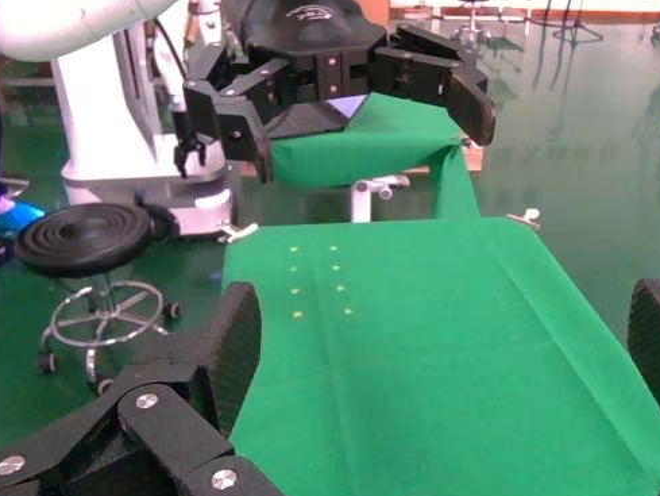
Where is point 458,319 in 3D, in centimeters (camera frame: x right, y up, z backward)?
(19.3, -10.8, -86.5)

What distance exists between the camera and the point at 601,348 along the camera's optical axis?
78.8cm

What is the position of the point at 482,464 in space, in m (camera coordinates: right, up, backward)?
(0.173, -0.245, -0.644)

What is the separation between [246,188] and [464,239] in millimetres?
1621

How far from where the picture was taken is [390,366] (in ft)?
2.600

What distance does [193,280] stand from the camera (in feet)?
6.508

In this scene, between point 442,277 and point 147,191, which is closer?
point 442,277

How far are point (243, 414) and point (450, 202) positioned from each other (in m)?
0.907

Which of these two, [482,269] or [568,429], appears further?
[482,269]

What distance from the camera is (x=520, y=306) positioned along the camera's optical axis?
2.899 ft

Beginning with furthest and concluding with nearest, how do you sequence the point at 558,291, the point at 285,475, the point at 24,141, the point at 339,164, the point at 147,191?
the point at 24,141 > the point at 147,191 > the point at 339,164 > the point at 558,291 > the point at 285,475

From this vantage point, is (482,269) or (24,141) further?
(24,141)

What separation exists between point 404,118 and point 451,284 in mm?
805

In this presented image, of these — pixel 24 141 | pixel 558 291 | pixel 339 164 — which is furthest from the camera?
pixel 24 141

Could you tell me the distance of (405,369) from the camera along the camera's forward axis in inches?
30.83

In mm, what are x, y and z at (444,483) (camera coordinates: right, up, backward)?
(126, -258, -627)

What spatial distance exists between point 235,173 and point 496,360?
202.0cm

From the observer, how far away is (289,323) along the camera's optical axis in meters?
0.885

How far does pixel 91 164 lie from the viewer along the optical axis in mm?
2086

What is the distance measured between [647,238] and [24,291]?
7.229ft

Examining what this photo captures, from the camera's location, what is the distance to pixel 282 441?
703 mm

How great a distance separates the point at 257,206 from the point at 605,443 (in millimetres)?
1903

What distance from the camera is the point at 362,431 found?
70.0cm
